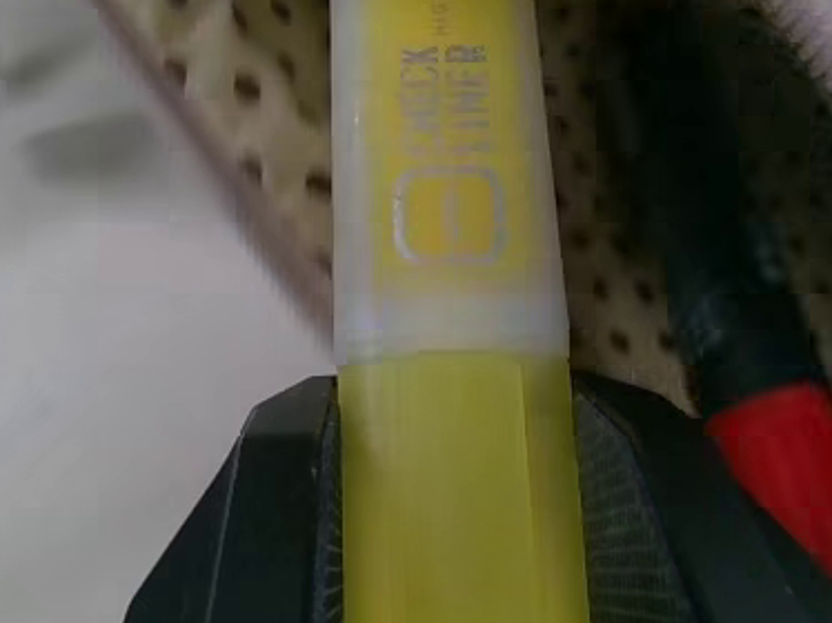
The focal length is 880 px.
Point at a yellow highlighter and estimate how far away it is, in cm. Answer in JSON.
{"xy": [463, 557], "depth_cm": 8.4}
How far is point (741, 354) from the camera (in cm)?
10.2
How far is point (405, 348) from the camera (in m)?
0.090
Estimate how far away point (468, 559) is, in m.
0.084
